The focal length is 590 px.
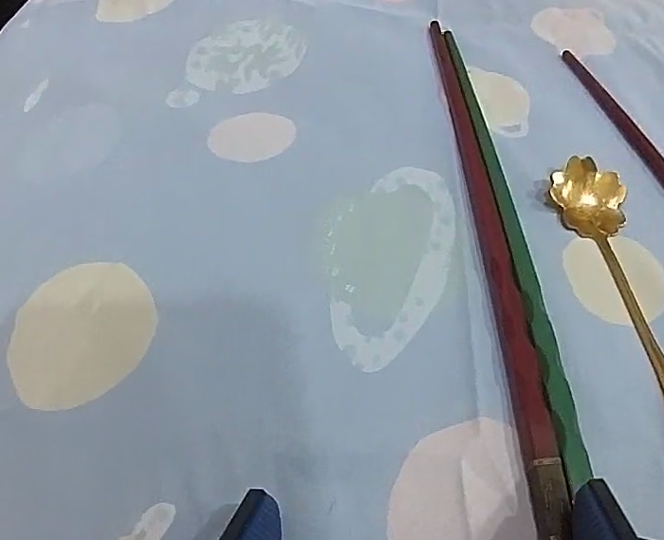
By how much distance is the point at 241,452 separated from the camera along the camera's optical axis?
0.130 m

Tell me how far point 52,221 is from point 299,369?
10.2 centimetres

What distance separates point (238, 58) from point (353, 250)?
11.6 centimetres

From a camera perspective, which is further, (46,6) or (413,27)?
(46,6)

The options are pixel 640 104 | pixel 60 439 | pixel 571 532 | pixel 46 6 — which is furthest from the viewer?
pixel 46 6

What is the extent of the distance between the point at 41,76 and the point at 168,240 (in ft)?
0.457

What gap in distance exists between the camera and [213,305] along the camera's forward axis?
6.13 inches

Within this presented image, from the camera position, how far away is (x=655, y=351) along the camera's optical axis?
5.56 inches

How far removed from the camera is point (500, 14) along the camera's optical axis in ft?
0.840

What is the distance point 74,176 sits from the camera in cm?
19.3

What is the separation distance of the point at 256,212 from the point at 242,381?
0.057 meters

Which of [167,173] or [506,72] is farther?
[506,72]

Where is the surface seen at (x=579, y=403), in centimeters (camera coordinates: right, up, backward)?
(6.1, -3.3, -13.3)

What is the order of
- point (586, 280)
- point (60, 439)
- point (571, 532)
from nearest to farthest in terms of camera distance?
point (571, 532)
point (60, 439)
point (586, 280)

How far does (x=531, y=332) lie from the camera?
0.143 meters

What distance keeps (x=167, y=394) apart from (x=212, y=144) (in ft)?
0.307

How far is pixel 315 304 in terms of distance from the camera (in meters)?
0.155

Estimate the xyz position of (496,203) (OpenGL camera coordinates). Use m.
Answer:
(0.050, 0.021, -0.174)

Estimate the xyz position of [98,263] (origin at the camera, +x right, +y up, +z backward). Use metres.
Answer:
(-0.071, 0.003, -0.167)

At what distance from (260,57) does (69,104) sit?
0.082 m

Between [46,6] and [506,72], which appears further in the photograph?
[46,6]

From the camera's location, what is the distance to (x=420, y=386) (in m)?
0.138

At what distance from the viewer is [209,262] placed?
0.541ft
